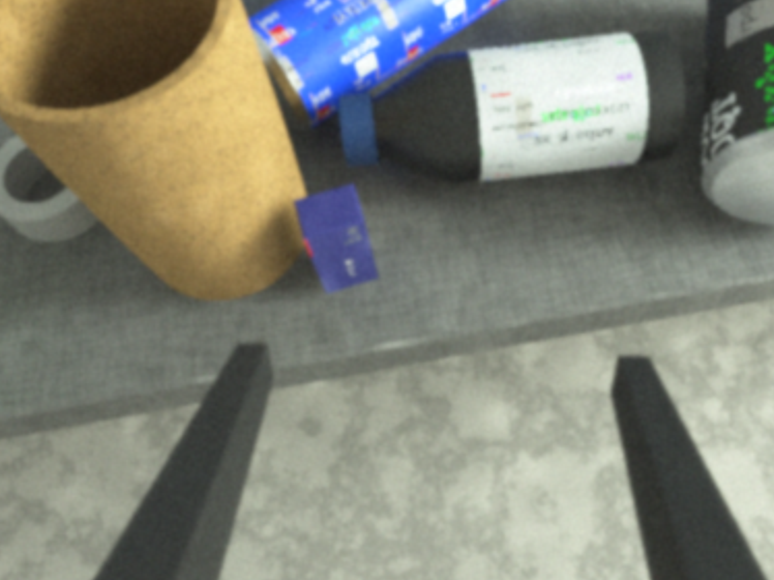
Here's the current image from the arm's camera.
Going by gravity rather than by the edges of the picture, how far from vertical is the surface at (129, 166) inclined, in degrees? 0
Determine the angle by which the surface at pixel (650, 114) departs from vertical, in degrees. 38
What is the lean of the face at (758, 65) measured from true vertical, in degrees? 49
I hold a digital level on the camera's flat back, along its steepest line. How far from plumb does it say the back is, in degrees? 66
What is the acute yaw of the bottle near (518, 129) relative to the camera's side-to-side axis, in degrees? 5
